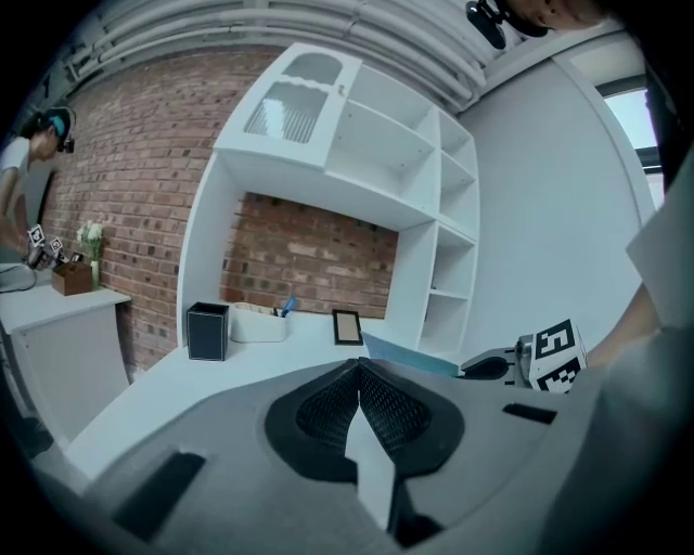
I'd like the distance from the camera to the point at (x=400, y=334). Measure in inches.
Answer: approx. 23.6 inches
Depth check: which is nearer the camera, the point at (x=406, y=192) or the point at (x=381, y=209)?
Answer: the point at (x=381, y=209)
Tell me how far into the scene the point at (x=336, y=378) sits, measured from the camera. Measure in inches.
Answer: approx. 3.1 inches
